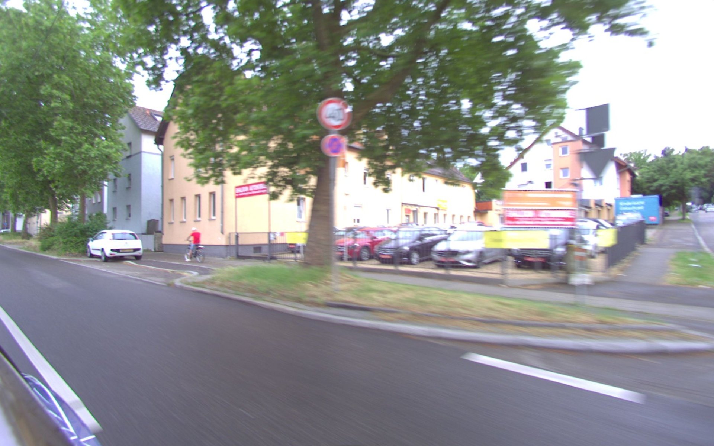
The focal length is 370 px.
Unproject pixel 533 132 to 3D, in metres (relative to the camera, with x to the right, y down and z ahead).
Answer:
(4.15, -1.99, 8.46)

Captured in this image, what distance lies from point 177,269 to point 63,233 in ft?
35.1

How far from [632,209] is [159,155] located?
1781 inches

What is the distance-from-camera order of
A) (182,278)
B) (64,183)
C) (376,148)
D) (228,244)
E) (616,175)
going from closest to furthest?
1. (376,148)
2. (182,278)
3. (228,244)
4. (64,183)
5. (616,175)

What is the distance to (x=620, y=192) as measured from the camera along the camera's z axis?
44.6 metres

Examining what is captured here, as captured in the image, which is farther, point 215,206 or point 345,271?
point 215,206

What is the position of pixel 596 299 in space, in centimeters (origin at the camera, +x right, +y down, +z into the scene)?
(580, 177, 877)

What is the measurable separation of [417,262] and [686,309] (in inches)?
343

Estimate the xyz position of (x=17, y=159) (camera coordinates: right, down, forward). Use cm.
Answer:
(-2412, -438, 2679)

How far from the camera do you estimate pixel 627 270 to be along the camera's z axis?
1253 centimetres

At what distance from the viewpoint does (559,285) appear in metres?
10.7

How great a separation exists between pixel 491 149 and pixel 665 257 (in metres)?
12.1

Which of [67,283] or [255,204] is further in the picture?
[255,204]

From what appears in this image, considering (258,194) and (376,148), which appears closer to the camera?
(376,148)

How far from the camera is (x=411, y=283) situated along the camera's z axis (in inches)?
454

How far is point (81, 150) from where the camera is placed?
20152 mm

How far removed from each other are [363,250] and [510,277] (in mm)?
5432

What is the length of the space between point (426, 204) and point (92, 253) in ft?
93.2

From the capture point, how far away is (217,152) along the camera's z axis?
33.0ft

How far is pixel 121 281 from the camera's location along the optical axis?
10.9m

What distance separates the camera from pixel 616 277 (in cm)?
1133

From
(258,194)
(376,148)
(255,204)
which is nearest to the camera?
(376,148)

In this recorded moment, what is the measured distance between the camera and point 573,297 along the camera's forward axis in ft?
29.7
